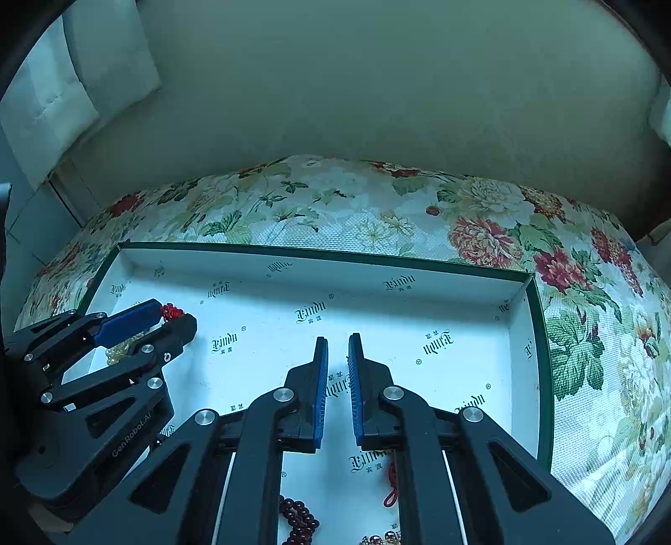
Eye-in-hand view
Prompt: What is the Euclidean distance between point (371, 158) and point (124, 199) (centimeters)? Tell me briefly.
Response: ~45.1cm

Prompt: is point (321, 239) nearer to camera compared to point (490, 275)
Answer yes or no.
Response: no

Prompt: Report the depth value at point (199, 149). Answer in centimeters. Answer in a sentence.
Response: I'd estimate 31.6cm.

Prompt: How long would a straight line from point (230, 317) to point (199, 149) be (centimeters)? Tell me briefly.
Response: About 31.1cm.

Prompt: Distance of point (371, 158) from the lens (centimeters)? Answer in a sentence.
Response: The camera is 32.3cm from point (371, 158).

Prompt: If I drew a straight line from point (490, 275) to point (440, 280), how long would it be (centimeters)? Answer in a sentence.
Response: That's roughly 2.9cm.

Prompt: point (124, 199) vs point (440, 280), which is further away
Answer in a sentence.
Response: Point (124, 199) is deeper.

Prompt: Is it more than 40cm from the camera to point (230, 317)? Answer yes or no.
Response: no

